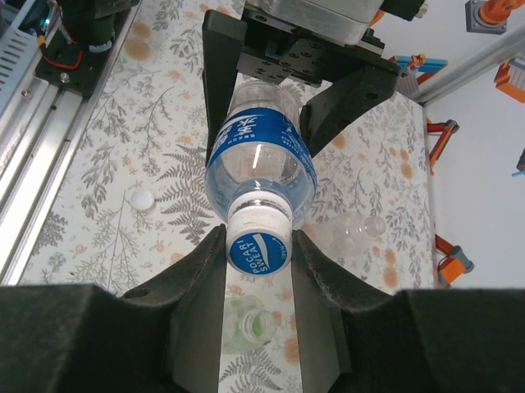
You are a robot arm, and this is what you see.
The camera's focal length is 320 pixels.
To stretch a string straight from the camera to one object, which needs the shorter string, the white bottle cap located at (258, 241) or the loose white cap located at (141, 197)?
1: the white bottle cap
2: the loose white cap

1

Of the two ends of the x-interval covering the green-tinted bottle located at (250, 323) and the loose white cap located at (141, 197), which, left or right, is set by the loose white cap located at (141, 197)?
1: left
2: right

1

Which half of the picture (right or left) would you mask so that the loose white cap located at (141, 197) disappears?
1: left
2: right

1

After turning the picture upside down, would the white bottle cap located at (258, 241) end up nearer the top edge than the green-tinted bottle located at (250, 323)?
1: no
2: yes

1

